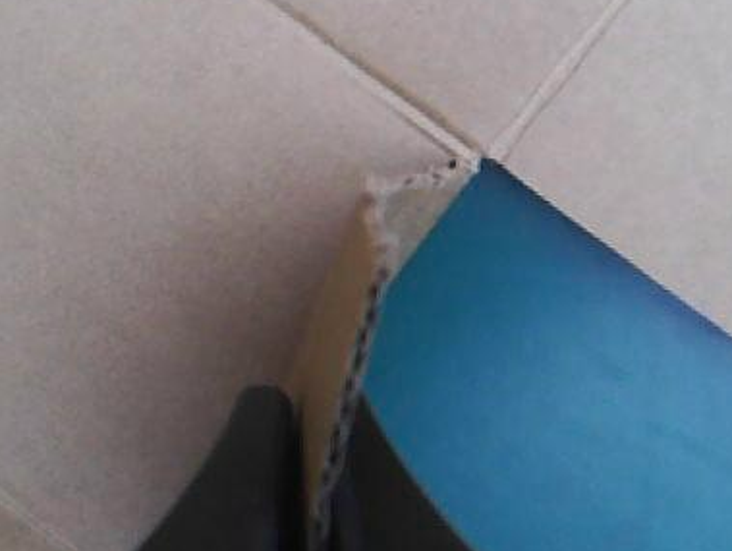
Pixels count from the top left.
how far away is the surface at (375, 466) from the camera in this shot
Give it in centimetres. Just the number.
9.9
How far is the surface at (682, 145) located from the surface at (375, 466)? Give it in centimetres. Just the number.
9.9
Estimate, in the real 3D scene, the distance from the surface at (369, 474) to the surface at (590, 60). Give it in centimetres. Just the number.
10.0
Checking: how far is the surface at (657, 242) from the surface at (647, 51)? Give it in centimetres. Just the number.
3.4
Checking: how far is the surface at (369, 474) from my camera right now? Give it in centimetres. Just the number.
9.7
